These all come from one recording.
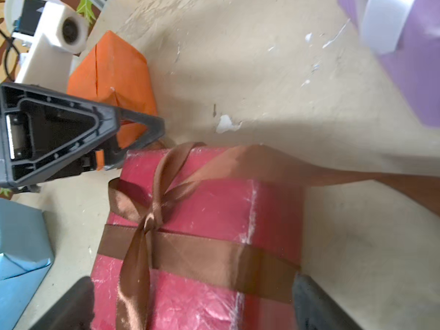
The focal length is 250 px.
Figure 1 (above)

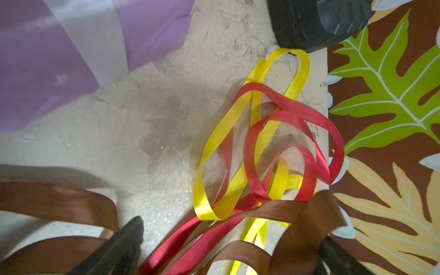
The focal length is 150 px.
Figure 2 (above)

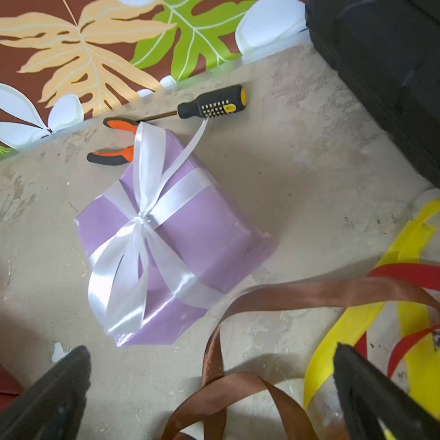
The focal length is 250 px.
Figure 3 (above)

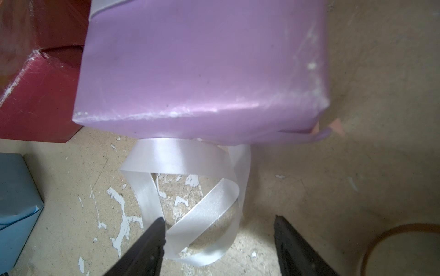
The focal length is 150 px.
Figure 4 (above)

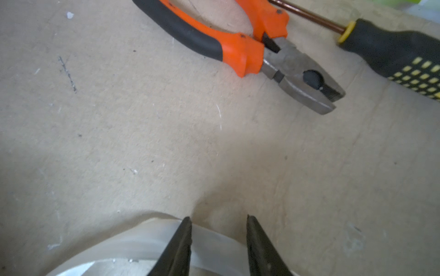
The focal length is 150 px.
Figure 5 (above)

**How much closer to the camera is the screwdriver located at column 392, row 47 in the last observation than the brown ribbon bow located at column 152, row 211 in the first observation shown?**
2.4 in

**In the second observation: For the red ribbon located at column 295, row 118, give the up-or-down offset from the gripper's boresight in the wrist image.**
0.6 in up

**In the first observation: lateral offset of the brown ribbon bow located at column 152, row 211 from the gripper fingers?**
1.1 in to the left

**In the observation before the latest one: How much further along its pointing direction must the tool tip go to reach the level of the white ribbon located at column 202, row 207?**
1.3 in

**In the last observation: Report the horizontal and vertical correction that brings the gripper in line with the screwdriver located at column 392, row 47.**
4.6 in to the right; 3.6 in up

